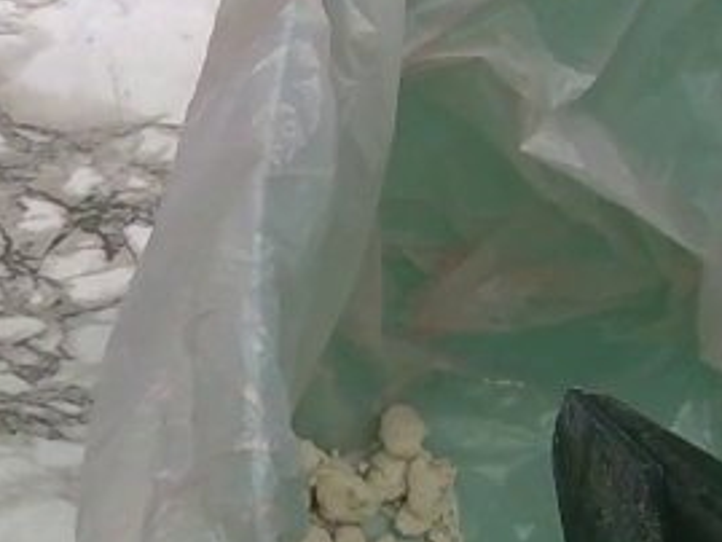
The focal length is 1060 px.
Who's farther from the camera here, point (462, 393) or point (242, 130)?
Point (462, 393).

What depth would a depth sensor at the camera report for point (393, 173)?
0.305 m.

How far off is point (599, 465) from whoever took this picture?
0.129 m.

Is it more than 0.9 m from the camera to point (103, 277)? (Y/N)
N.

